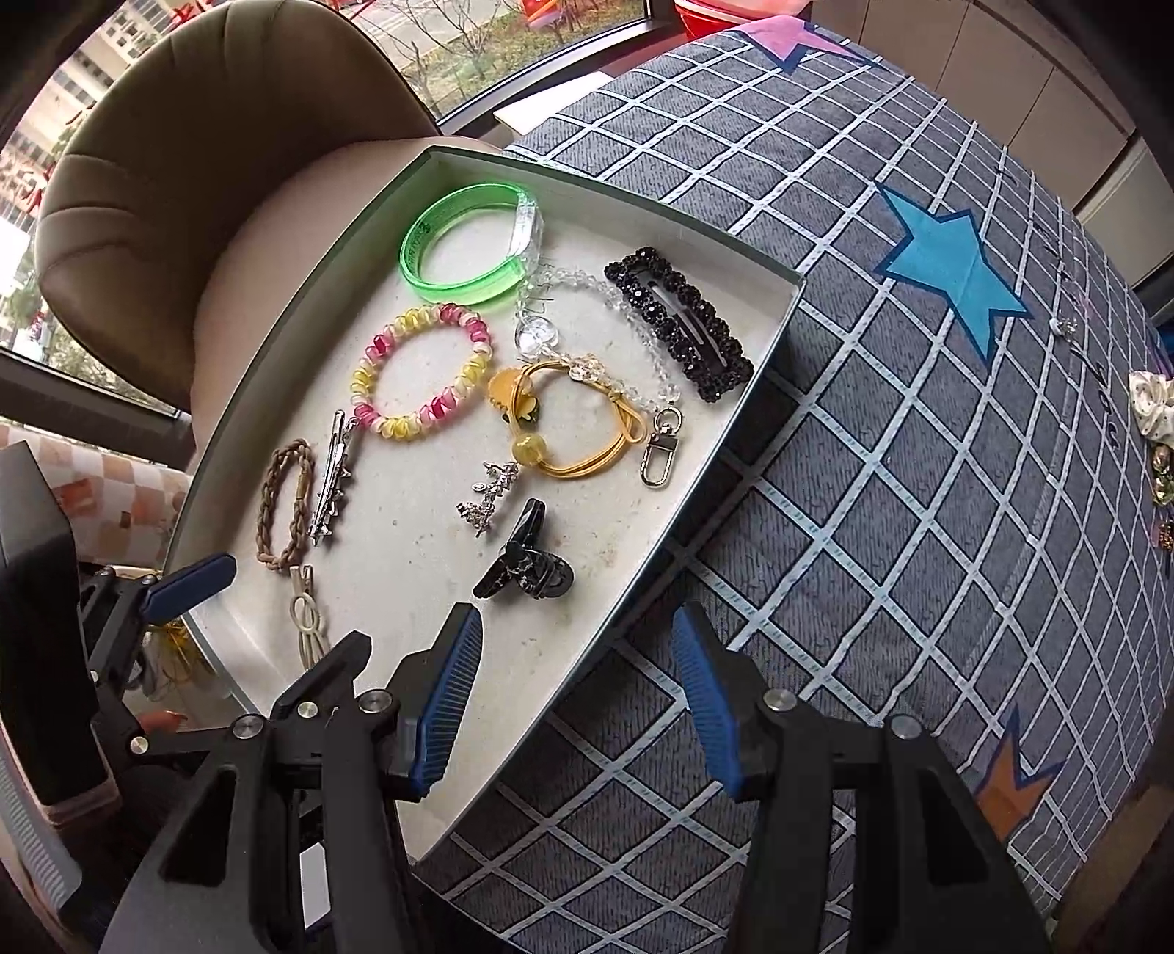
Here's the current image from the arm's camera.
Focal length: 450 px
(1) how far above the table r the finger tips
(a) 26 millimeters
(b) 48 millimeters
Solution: (b) 48 millimeters
